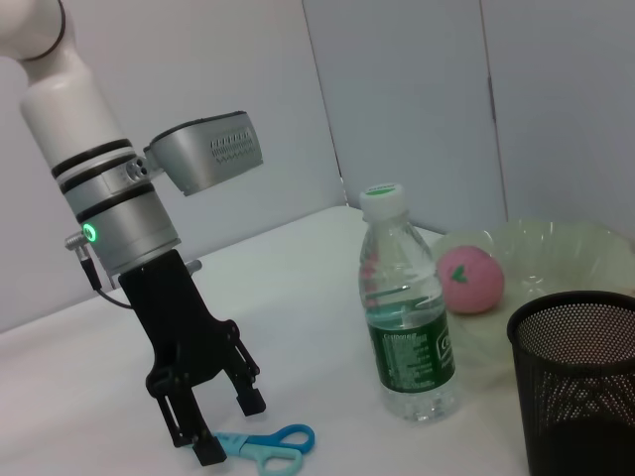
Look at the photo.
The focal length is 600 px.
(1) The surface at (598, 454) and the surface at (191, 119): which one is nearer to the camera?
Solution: surface at (598, 454)
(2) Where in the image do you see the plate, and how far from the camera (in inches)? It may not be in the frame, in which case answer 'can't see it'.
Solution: (566, 253), 23 inches
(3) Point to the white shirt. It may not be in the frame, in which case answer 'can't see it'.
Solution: can't see it
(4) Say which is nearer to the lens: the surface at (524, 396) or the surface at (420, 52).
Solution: surface at (524, 396)
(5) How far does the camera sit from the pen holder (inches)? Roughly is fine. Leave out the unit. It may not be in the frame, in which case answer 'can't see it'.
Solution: 12
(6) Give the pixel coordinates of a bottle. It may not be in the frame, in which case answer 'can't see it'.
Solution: (406, 317)
